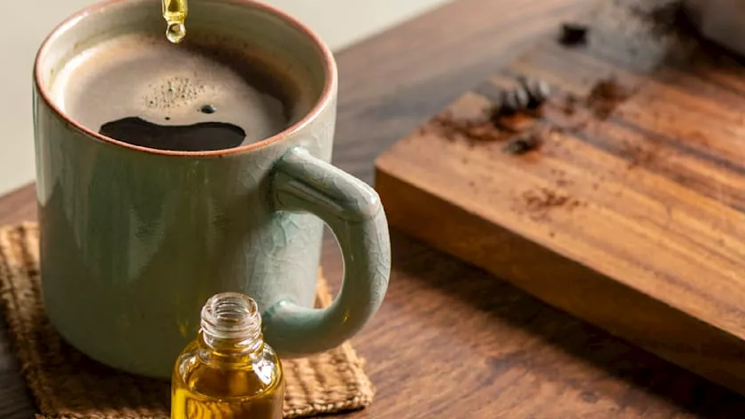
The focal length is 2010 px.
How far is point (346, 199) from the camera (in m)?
0.54
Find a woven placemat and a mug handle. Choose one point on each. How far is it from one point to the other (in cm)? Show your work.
Woven placemat: pixel (121, 390), depth ~ 59.2 cm
Mug handle: pixel (354, 244), depth ~ 54.4 cm
Offset across the image ~ 7.9 cm
Depth offset = 59.2 - 54.4 = 4.8 cm
Distance = sqrt(offset across the image**2 + depth offset**2) = sqrt(7.9**2 + 4.8**2) = 9.2 cm
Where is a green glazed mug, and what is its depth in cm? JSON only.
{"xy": [197, 202], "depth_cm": 55.2}
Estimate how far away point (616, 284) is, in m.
0.61
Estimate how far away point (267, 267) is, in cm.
57.0
